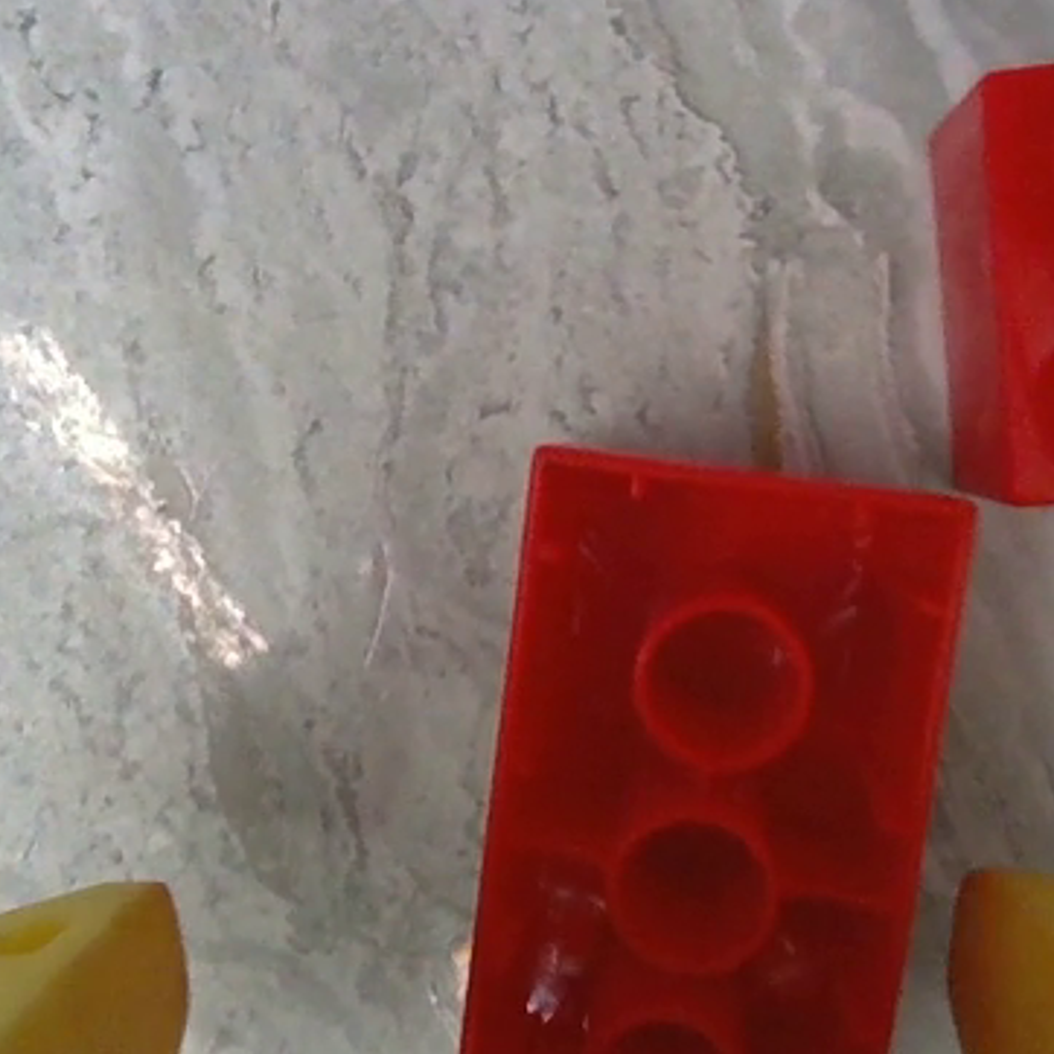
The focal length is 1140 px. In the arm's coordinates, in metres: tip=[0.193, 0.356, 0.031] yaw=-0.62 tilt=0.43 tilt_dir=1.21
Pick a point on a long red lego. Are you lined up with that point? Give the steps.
Long red lego: at (714, 822)
Going straight down, the gripper lands at: (570, 932)
Error right in the image ≈ 0.012 m
Error up in the image ≈ 0.011 m
Image right, in the arm's axes = (cos(yaw), sin(yaw)) = (cos(-0.62), sin(-0.62)) = (0.814, -0.581)
Image up, in the arm's axes = (-sin(yaw), cos(yaw)) = (0.581, 0.814)
Move = error right × image right + error up × image up = 0.012 × (0.814, -0.581) + 0.011 × (0.581, 0.814) = (0.016, 0.002) m
Target = tip + move = (0.193, 0.356) + (0.016, 0.002) = (0.209, 0.358) m
Distance to move = √(0.016² + 0.002²) = 0.016 m
Lined up (within 0.02 m)? 0.016 < 0.02, so yes
